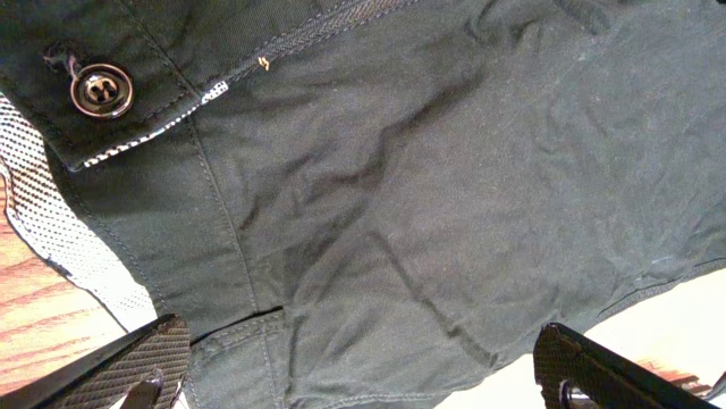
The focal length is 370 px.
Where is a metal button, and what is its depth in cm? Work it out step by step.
Location: (102, 89)
Edge pixels: (102, 64), (102, 117)
Apparent size = 117 − 64 = 53 px
Physical size ≈ 1.6 cm
Depth = focal length × physical size ÷ apparent size = 370 × 1.6 ÷ 53 = 11.2 cm
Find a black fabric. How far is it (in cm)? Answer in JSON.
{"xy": [439, 188], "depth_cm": 18.3}
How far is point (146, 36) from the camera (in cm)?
11.4
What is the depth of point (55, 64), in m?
0.108
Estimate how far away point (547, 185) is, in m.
0.210
